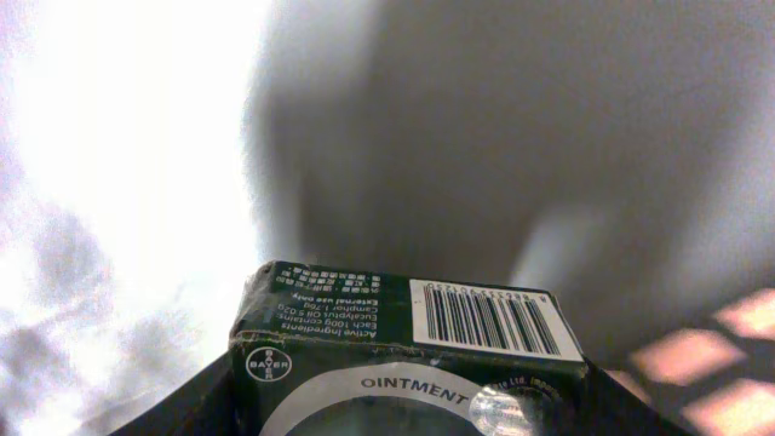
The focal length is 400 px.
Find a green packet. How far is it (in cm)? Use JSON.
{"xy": [375, 353], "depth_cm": 6.6}
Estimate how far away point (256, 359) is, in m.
0.065
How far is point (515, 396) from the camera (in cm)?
6.7
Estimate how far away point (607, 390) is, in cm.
6.5
